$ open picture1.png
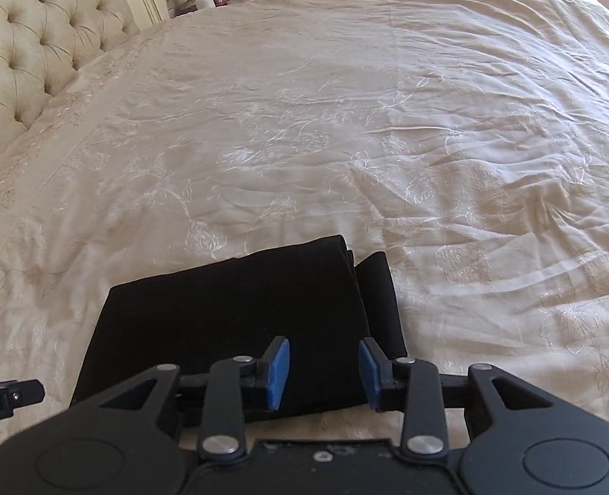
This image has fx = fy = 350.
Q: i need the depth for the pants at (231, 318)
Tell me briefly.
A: 289 mm from the camera.
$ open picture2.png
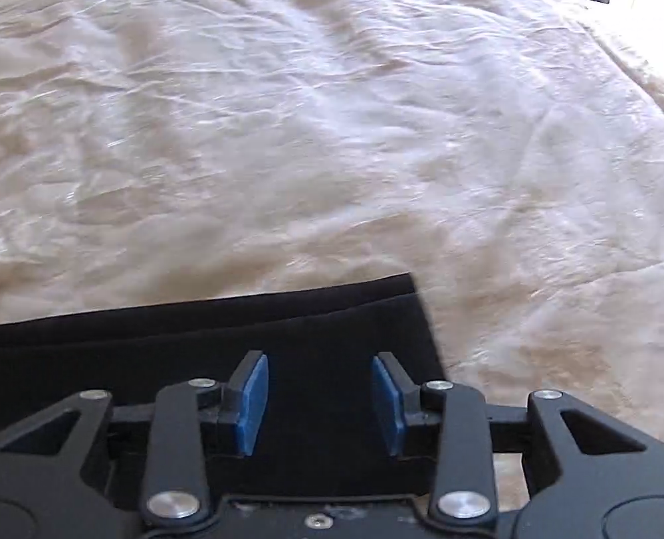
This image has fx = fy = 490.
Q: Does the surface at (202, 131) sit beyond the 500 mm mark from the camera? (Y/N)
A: N
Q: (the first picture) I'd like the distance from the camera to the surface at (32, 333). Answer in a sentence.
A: Its depth is about 355 mm.
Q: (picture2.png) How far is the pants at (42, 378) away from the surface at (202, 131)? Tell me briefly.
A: approx 179 mm
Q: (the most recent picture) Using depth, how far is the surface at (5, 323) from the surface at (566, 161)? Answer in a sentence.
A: That's roughly 361 mm.
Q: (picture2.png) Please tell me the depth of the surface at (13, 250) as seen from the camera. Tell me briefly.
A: 241 mm.
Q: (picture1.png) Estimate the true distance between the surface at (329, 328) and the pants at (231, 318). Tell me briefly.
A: Roughly 87 mm in a straight line.
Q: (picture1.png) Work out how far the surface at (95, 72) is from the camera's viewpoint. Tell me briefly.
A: Estimated at 800 mm.
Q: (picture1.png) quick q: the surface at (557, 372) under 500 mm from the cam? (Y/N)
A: Y
